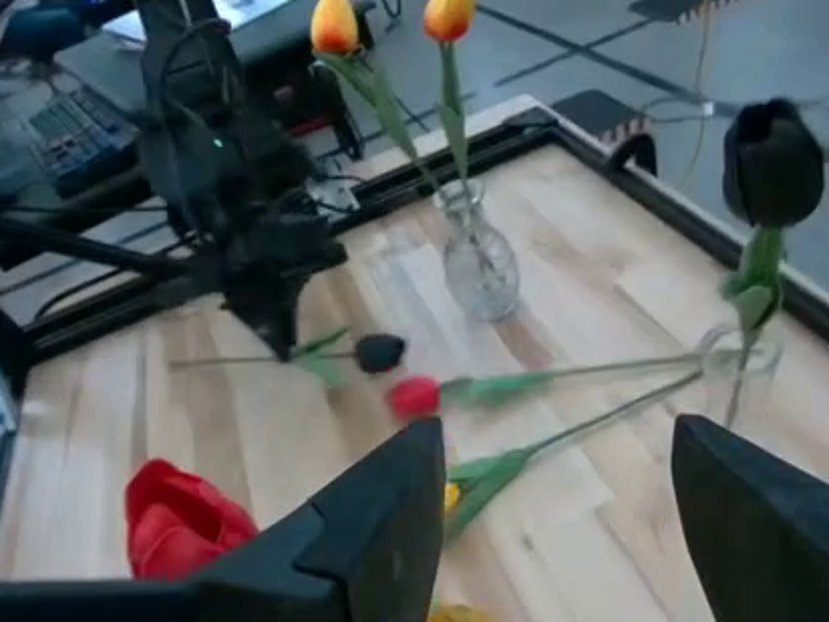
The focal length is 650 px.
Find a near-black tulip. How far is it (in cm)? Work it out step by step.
Pixel: (773, 178)
Endpoints: (773, 101), (773, 226)
Apparent size = 226 - 101 = 125 px
True size ≈ 4.2 cm
Distance = focal length × true size / apparent size = 650 × 4.2 / 125 = 21.8 cm
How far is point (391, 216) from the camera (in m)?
0.862
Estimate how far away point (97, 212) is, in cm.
98.6
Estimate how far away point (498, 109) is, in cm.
100.8
